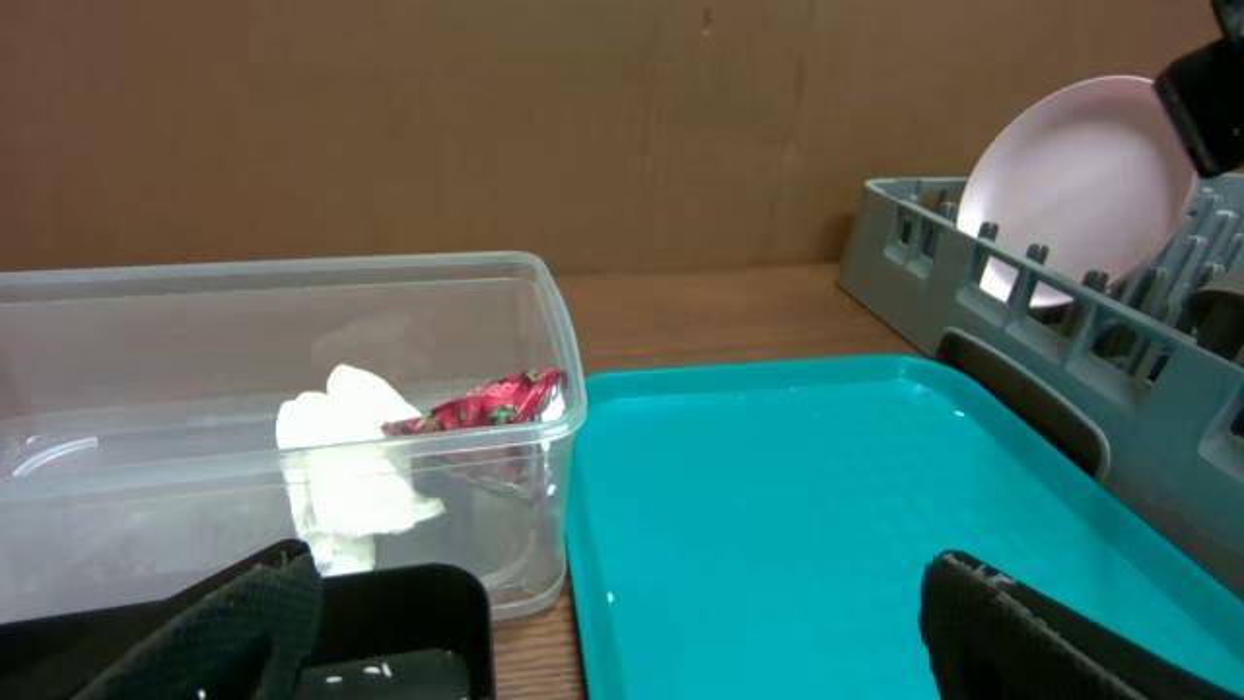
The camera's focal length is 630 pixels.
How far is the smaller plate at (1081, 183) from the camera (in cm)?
50.6
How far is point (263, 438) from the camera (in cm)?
37.7
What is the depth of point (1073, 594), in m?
0.305
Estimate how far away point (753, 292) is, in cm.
60.7
